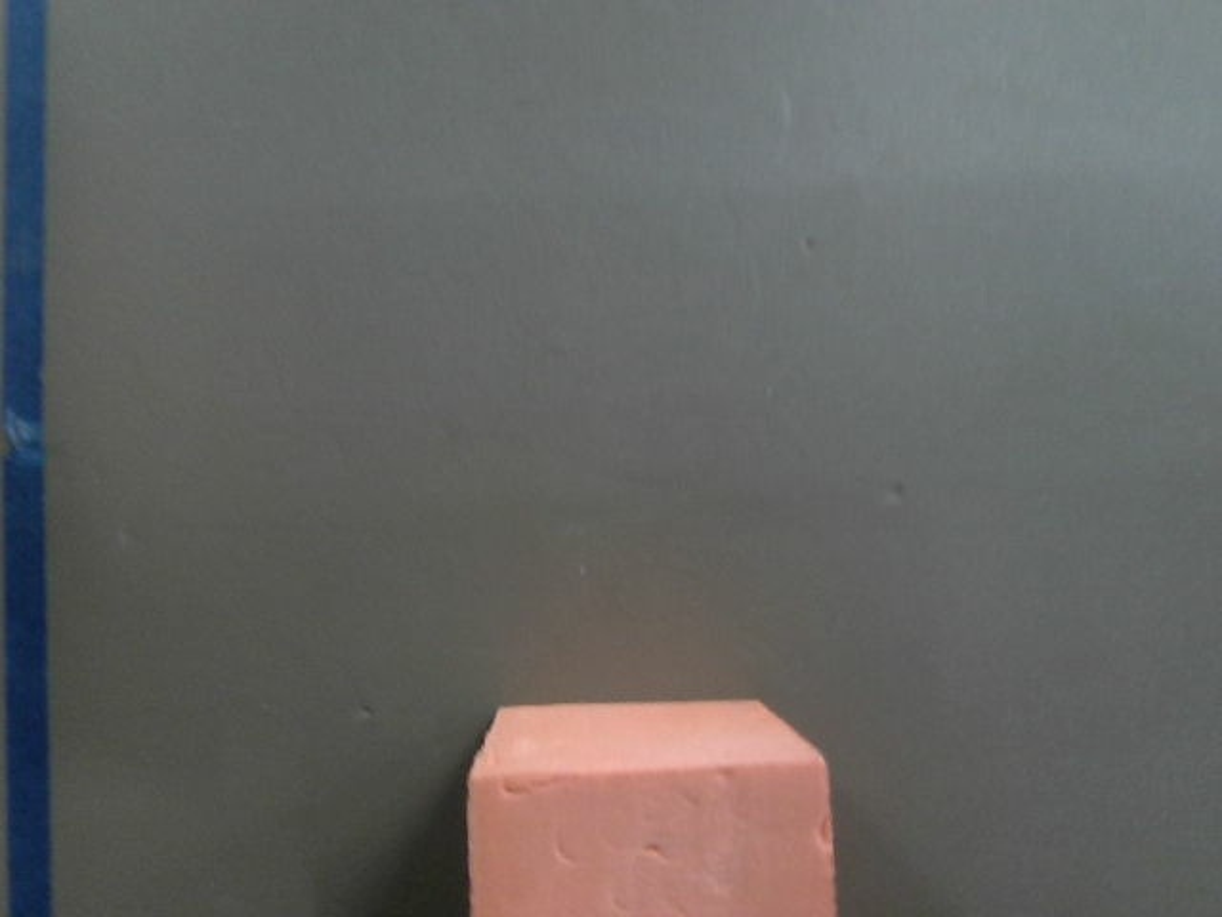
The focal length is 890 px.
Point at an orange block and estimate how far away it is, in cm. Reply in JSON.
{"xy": [608, 810], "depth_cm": 15.0}
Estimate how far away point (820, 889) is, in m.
0.150
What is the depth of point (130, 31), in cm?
21.8
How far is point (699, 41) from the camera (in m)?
0.223
